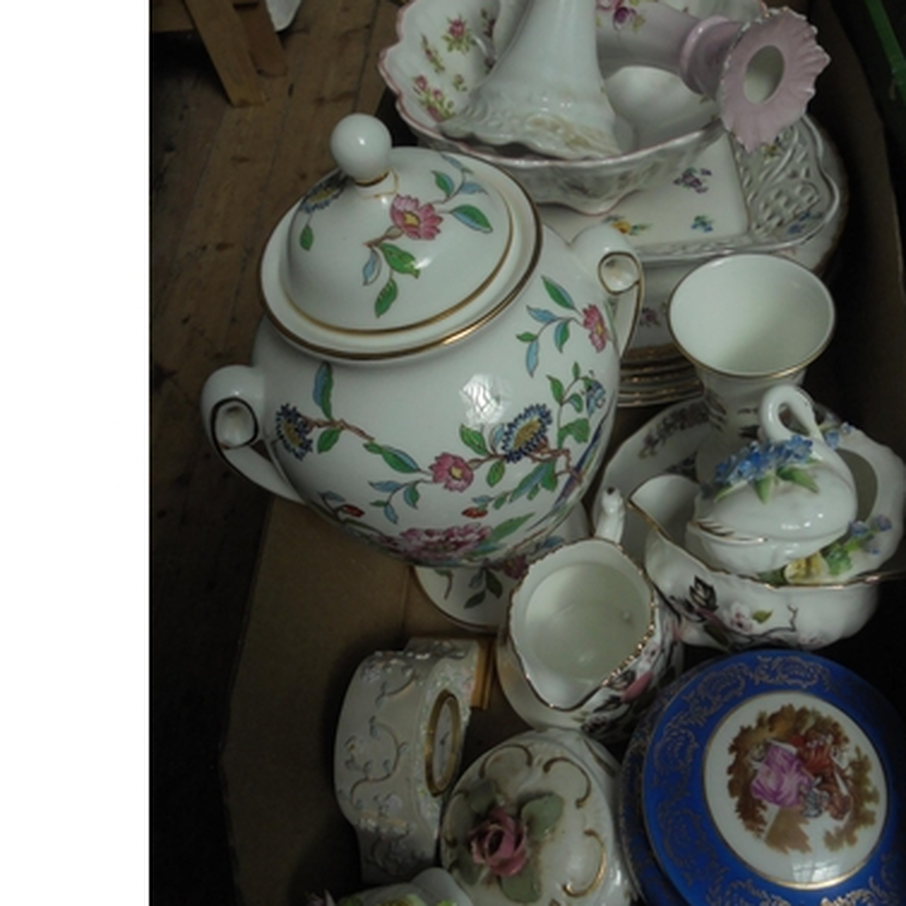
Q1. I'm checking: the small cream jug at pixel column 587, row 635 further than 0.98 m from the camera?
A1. No.

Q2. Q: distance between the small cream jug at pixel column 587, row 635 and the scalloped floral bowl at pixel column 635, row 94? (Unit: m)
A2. ~0.317 m.

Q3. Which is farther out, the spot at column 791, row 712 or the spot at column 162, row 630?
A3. The spot at column 162, row 630.

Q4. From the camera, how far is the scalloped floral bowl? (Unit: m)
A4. ~0.727 m.

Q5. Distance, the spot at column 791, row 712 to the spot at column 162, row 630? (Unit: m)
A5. ~0.482 m.

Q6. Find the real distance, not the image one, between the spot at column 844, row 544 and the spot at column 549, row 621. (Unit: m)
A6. ~0.160 m.

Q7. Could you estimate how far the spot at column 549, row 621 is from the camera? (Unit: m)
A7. ~0.605 m.

